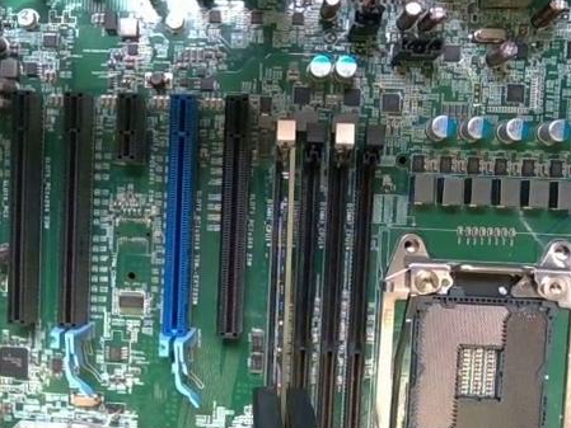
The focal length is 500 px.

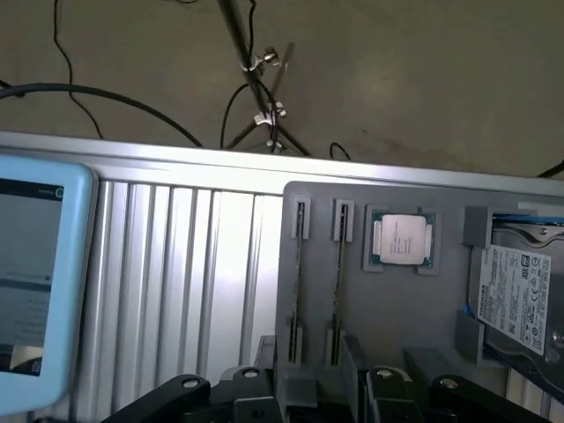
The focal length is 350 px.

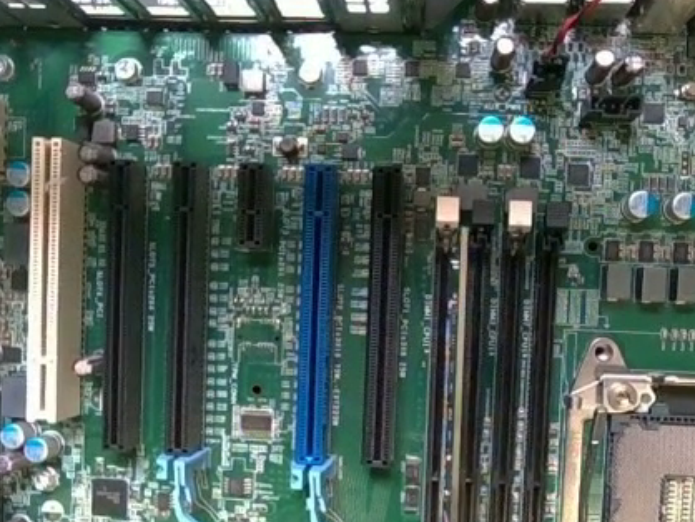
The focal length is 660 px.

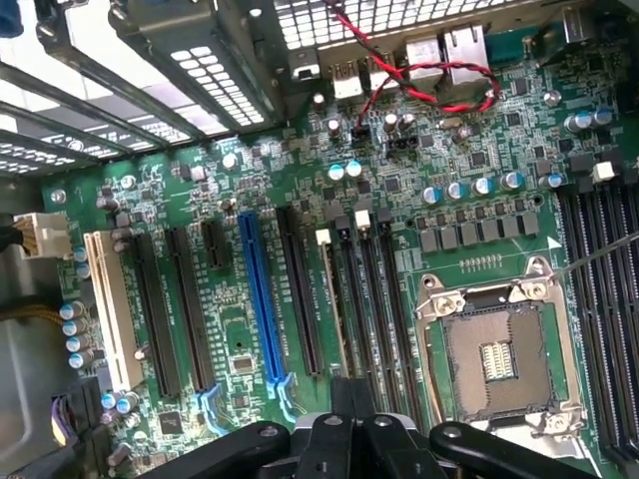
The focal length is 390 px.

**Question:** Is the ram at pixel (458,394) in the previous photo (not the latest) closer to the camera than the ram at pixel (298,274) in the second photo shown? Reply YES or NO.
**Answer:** YES

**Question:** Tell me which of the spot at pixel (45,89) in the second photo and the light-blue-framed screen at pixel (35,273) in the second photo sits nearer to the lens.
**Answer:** light-blue-framed screen at pixel (35,273) in the second photo

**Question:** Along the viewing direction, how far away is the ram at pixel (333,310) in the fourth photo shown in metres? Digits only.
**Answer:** 0.209

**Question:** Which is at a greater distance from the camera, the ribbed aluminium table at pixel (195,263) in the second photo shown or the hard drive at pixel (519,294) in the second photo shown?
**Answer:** ribbed aluminium table

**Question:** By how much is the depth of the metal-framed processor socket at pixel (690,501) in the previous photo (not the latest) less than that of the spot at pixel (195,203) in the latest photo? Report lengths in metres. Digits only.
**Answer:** 0.029

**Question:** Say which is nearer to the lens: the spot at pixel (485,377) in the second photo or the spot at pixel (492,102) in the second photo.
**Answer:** spot at pixel (485,377) in the second photo

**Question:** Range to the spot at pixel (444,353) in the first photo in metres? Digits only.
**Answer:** 0.196

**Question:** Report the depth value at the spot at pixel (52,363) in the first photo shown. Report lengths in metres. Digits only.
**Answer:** 0.193

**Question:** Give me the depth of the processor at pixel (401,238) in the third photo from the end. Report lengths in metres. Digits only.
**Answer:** 0.294

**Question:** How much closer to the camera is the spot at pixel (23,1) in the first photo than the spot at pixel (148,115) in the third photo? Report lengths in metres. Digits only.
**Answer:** 0.029

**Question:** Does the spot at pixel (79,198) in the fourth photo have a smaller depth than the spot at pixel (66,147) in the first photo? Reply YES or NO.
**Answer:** NO

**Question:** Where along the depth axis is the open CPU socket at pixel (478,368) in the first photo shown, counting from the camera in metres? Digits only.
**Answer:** 0.197

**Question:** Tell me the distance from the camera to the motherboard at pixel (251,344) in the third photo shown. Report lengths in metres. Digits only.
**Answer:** 0.209

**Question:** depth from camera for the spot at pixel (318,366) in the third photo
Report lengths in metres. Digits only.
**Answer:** 0.198

